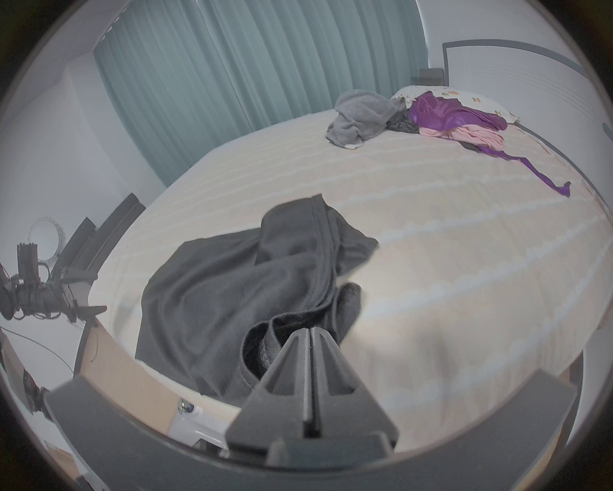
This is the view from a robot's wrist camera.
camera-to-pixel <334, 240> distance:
162 mm
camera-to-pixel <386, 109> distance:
356 mm
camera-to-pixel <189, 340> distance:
123 mm
